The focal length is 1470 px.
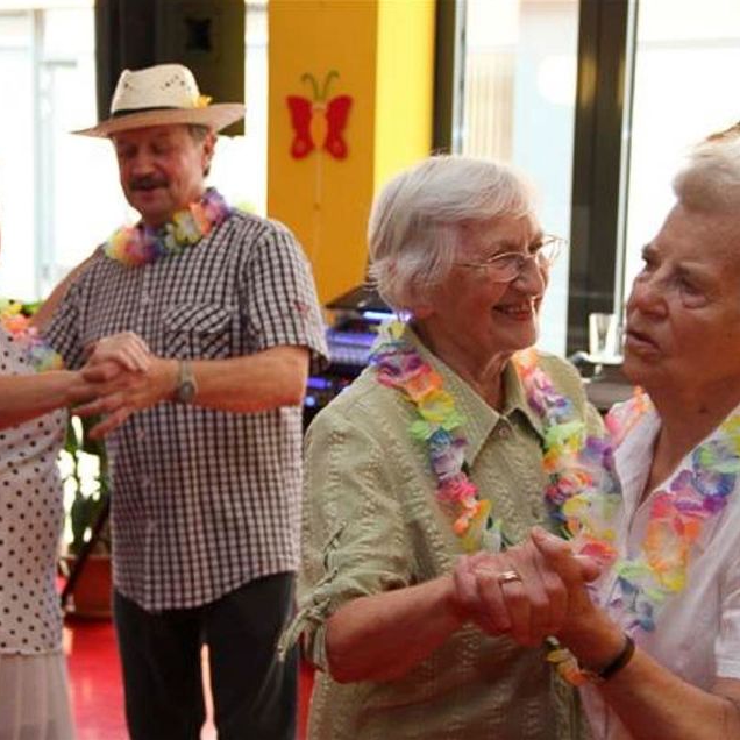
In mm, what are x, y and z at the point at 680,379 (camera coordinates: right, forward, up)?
(356, 1691, -11)

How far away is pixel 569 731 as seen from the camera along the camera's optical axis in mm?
1923

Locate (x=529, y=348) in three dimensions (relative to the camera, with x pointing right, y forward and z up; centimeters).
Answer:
(23, 212, 3)

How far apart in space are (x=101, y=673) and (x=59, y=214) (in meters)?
3.69

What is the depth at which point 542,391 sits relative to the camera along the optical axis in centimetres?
210

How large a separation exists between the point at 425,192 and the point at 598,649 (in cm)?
69

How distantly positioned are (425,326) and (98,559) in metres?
3.84

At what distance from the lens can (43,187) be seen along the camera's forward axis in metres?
8.08

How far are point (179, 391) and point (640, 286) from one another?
1.36 metres

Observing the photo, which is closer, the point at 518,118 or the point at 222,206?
the point at 222,206

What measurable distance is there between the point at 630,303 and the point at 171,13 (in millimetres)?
4051

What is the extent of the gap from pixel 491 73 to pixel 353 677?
4.41 metres

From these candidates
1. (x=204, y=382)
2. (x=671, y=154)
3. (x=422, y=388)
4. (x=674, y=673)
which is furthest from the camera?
(x=671, y=154)

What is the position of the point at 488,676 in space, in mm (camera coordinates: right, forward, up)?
(152, 1897, -395)

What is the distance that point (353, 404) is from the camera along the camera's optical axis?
192 centimetres

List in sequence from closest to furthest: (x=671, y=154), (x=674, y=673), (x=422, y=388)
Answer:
(x=674, y=673)
(x=422, y=388)
(x=671, y=154)

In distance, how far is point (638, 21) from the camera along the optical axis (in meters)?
5.53

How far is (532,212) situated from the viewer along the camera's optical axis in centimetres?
202

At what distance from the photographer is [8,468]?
9.22ft

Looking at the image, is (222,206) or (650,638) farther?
(222,206)

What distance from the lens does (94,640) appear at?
17.8ft

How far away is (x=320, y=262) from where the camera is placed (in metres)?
5.61

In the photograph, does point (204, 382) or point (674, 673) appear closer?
point (674, 673)
